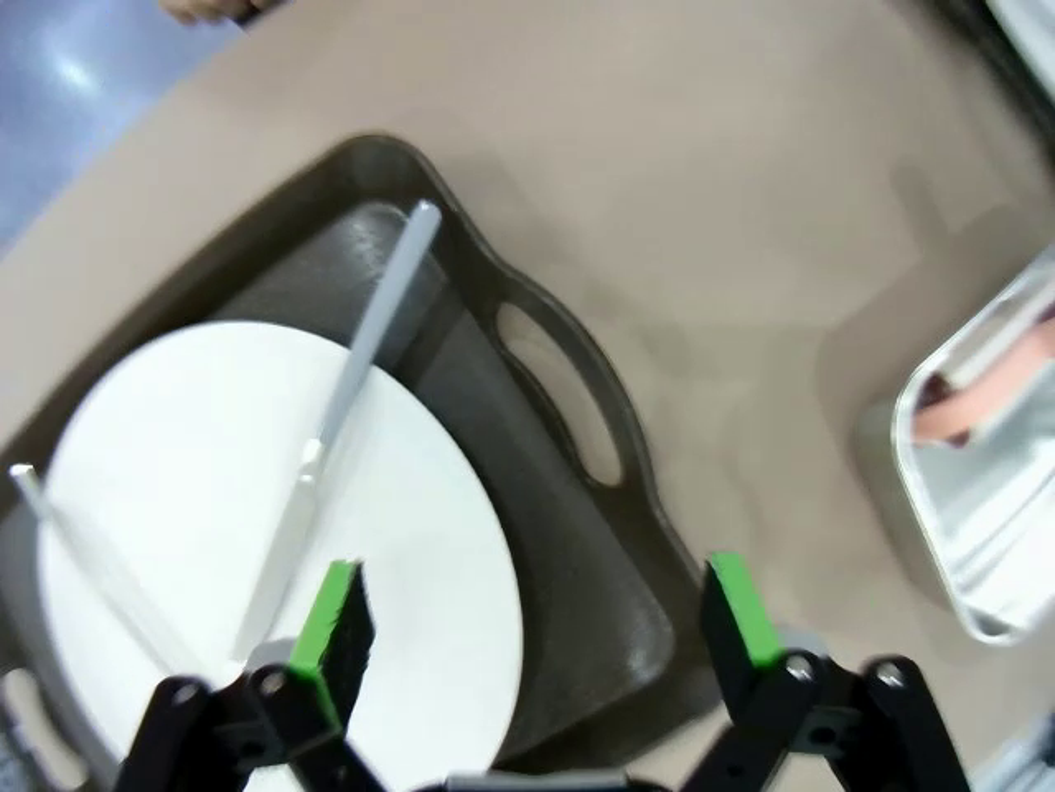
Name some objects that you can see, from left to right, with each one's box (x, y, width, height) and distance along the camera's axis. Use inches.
1. black serving tray: [0, 135, 720, 637], 9.5 in
2. white plate: [40, 322, 483, 468], 9.5 in
3. silver table knife: [232, 201, 208, 462], 9.5 in
4. silver metal container: [854, 246, 201, 399], 9.2 in

